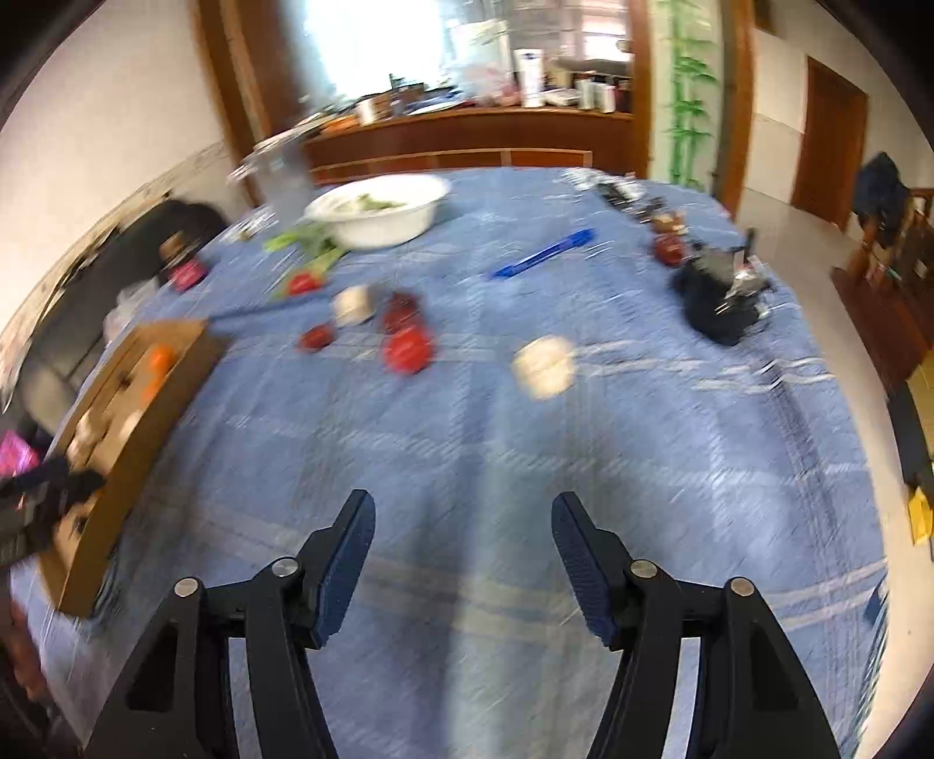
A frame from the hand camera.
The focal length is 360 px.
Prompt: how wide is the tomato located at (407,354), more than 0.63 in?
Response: Yes

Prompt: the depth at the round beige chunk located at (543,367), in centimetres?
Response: Approximately 19.7 cm

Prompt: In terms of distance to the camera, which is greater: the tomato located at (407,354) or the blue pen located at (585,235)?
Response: The blue pen

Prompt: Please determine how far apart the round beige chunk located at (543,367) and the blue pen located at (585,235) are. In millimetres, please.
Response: Approximately 207 mm

